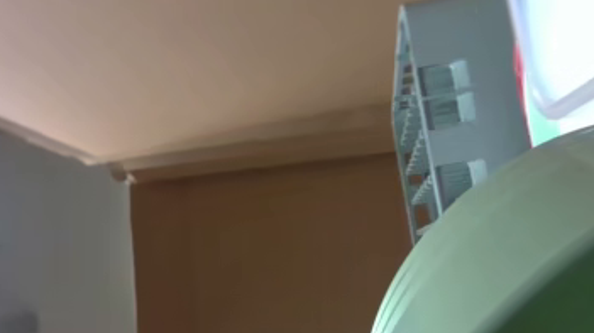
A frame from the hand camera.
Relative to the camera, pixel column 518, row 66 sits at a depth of 46 cm.
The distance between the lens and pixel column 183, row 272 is 112 cm.
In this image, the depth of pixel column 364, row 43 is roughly 77 cm.
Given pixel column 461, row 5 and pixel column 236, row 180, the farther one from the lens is pixel column 236, row 180.
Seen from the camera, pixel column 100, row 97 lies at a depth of 87 cm.
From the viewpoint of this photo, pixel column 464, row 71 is 50 cm away.
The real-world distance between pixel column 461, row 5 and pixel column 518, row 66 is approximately 9 cm.
